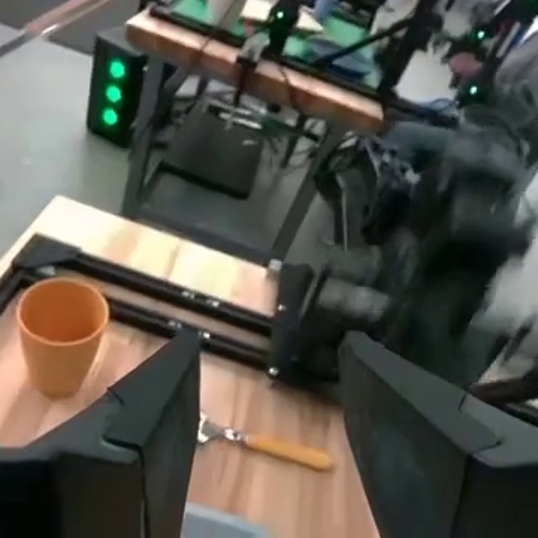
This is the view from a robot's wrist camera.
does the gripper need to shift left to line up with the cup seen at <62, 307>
yep
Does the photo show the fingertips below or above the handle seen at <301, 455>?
above
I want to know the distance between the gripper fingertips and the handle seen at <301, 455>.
44.5 cm
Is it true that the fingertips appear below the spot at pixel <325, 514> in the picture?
nope
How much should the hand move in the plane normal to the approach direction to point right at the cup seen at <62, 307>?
left 18.2 cm and down 13.7 cm
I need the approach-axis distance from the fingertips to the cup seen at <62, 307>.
33.5 cm
